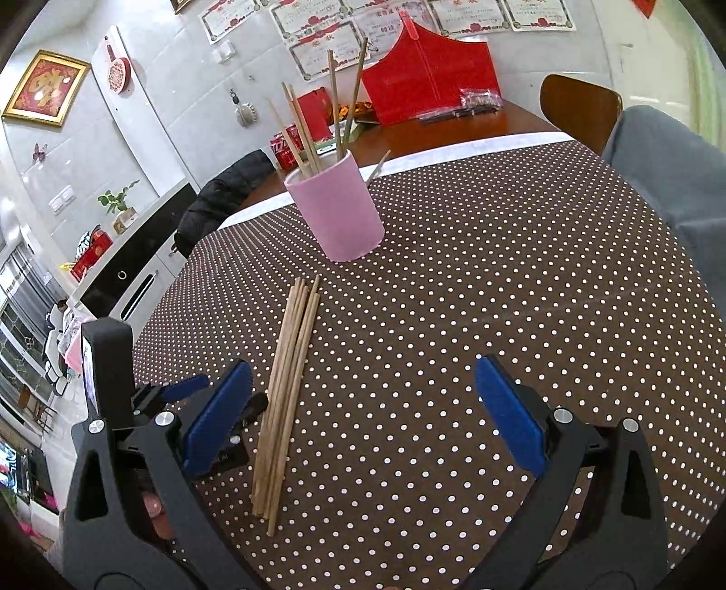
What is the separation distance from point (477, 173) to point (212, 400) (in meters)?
0.41

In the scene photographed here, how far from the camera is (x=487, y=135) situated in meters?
0.47

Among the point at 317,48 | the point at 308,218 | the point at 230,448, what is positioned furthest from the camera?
the point at 317,48

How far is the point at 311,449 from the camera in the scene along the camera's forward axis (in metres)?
0.18

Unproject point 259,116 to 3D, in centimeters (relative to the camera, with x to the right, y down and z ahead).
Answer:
(-45.0, -70.5, 99.8)

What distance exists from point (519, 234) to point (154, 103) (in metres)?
1.68

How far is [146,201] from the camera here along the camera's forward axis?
123.0cm

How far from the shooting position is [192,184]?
125.5 cm

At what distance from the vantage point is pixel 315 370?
231 millimetres

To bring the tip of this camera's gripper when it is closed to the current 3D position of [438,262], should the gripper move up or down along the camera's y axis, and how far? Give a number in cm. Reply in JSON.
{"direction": "up", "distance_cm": 5.4}

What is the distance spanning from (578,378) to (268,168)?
1.03 meters

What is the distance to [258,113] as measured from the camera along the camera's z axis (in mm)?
987

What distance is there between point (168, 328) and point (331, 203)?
358mm

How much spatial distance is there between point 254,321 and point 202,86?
1.25m

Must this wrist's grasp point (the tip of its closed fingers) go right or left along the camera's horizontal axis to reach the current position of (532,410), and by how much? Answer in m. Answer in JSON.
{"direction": "right", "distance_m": 0.051}

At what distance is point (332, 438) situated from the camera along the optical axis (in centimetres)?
17.9

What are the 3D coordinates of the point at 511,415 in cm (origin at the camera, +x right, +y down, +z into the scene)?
(4.9, 4.5, 7.6)

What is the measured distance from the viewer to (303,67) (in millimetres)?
832

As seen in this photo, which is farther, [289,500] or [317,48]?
[317,48]

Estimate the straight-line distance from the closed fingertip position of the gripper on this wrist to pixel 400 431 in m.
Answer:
0.08

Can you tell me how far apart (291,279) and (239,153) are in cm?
111.1

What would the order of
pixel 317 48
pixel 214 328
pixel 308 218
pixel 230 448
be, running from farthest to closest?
1. pixel 317 48
2. pixel 214 328
3. pixel 308 218
4. pixel 230 448

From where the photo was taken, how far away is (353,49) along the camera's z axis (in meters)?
0.76

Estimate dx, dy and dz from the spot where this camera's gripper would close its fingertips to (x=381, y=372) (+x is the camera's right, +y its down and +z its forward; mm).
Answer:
(12, 34, 76)

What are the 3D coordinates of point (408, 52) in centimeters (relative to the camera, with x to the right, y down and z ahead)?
(12.9, -65.9, 60.5)

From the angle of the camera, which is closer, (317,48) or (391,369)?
(391,369)

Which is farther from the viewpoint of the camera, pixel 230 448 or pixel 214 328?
pixel 214 328
